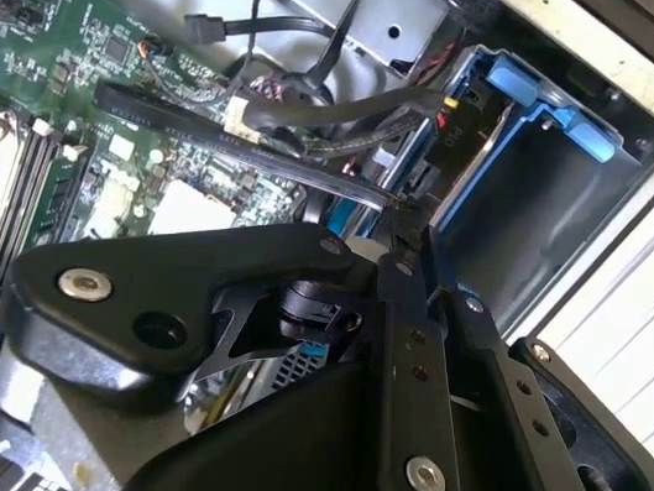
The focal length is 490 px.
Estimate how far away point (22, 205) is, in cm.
31.4
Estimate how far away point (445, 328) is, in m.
0.117
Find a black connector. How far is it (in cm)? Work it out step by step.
Location: (204, 29)
Endpoints: (187, 29), (225, 29)
Span in pixels = 225 − 187 = 38 px
True span ≈ 1.9 cm
Depth = focal length × true span / span in pixels = 490 × 1.9 / 38 = 24.5 cm
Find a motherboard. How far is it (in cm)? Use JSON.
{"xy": [89, 176], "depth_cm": 31.3}
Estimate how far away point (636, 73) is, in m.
0.139
